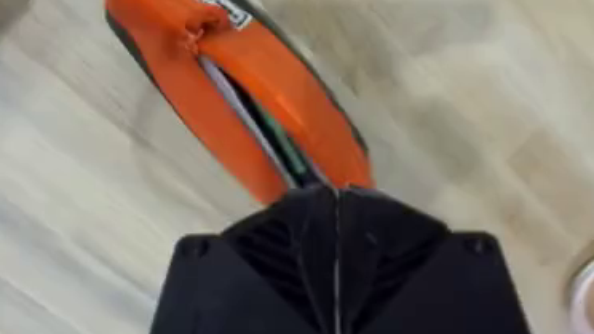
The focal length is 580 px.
From the lens, the point at 83,202 is about 443 millimetres away.
The range from the camera to the point at 580,222 is 486 millimetres.
The scene depth at the point at 154,224 is 453 millimetres.
The distance from the camera to the point at 211,163 is 444 millimetres.
Straight-line distance, the point at 106,157 to the point at 580,222: 388 millimetres.
The camera is separated from the point at 5,333 by 464 millimetres.
